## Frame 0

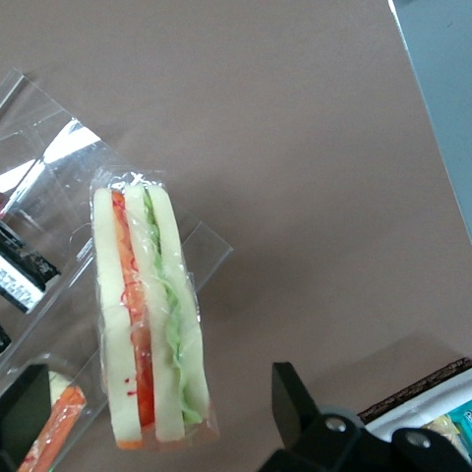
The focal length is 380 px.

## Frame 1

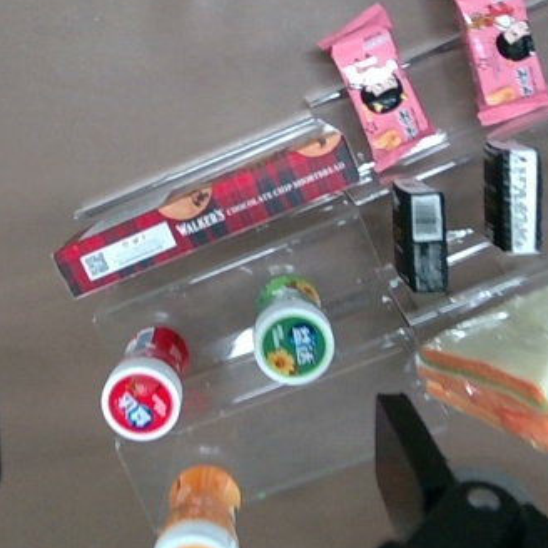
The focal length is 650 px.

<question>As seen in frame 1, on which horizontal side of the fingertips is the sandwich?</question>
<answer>Right</answer>
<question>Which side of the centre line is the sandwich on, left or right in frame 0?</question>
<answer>Left</answer>
